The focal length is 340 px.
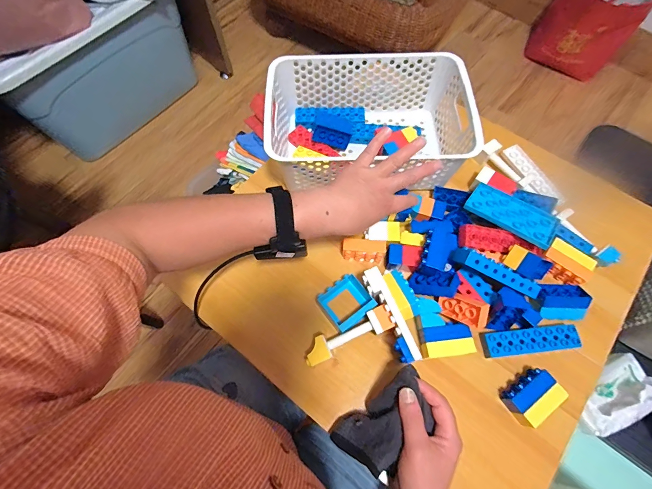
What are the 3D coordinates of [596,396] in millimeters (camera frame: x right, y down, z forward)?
(459, 258, 569)

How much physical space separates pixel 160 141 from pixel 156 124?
0.244 ft

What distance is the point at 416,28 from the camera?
1049mm

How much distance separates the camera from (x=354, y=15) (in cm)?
111.6

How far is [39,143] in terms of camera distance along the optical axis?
49.22 inches

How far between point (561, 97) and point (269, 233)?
5.106ft

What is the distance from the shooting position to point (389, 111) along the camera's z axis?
63.6 cm

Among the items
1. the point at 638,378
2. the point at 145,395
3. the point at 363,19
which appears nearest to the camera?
the point at 145,395

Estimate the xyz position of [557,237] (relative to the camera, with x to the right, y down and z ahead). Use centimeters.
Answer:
(35.3, -1.1, 51.2)

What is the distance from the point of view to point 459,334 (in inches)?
17.74

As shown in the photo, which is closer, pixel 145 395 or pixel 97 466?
pixel 97 466

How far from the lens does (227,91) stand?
1.36m

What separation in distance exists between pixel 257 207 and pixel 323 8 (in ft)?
3.64

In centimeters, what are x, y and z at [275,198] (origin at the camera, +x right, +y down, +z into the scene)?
(-5.8, -5.3, 38.9)

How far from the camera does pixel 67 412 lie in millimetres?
210

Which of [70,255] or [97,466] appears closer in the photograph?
[97,466]

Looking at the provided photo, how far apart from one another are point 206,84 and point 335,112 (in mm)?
971

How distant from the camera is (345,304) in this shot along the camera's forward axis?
49.8cm

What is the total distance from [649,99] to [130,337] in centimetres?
194.5

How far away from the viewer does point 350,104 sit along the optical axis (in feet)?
2.04

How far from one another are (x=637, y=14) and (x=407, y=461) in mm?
1688

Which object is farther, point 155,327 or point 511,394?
point 155,327

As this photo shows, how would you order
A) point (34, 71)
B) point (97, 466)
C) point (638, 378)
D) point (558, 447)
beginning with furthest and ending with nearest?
point (34, 71) > point (638, 378) > point (558, 447) > point (97, 466)
